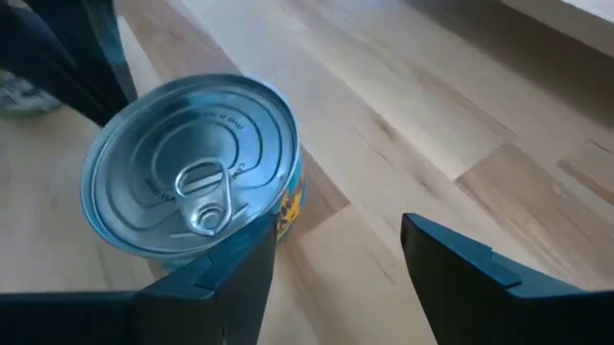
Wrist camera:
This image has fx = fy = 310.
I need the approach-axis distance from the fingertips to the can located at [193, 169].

17 millimeters.

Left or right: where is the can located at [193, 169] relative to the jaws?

Left.

